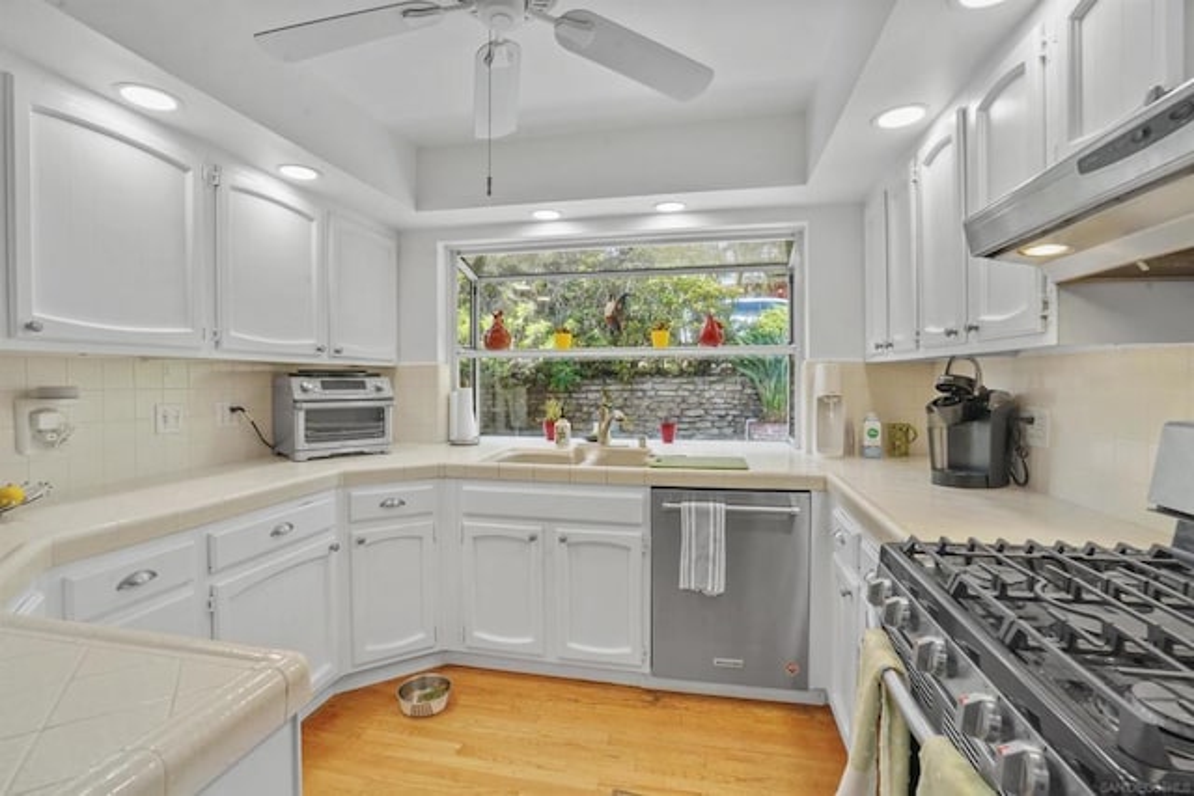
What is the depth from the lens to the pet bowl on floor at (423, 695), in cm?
227.0
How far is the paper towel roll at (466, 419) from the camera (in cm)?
314.6
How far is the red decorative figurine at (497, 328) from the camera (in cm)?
327.7
